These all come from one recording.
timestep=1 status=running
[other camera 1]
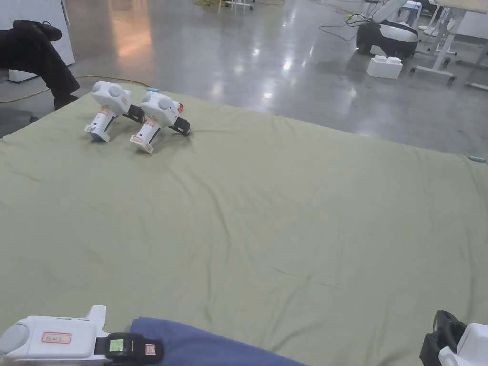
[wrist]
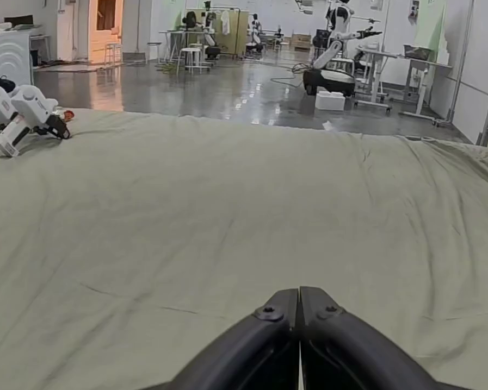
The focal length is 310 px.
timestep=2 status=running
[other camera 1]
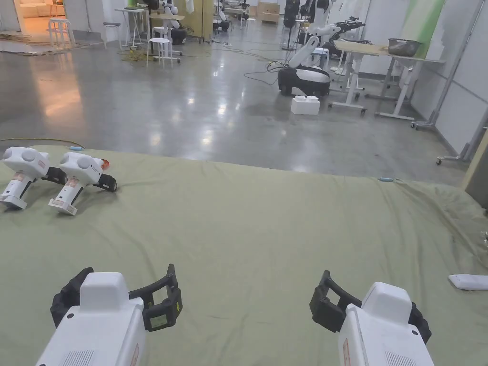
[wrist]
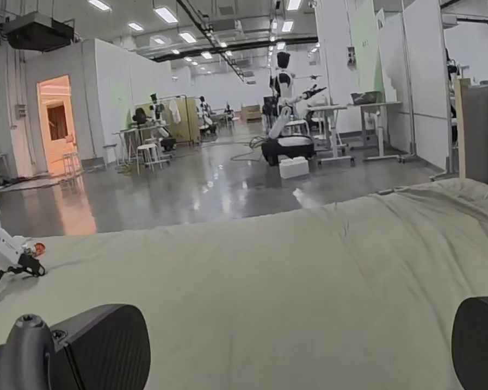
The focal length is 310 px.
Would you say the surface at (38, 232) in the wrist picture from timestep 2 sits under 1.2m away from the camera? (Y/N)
N
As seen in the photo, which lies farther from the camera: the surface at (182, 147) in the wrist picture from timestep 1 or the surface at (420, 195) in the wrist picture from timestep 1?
surface at (182, 147) in the wrist picture from timestep 1
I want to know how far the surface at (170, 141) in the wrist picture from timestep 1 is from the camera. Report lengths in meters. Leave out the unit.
0.85
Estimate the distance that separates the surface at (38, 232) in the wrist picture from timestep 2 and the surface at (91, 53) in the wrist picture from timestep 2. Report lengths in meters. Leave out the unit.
4.94
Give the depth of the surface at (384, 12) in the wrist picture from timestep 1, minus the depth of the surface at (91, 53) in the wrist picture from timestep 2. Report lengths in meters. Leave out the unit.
-1.56
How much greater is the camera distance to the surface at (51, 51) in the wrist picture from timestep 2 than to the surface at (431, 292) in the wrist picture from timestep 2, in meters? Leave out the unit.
5.70
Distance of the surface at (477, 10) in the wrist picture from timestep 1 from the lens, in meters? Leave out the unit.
2.09
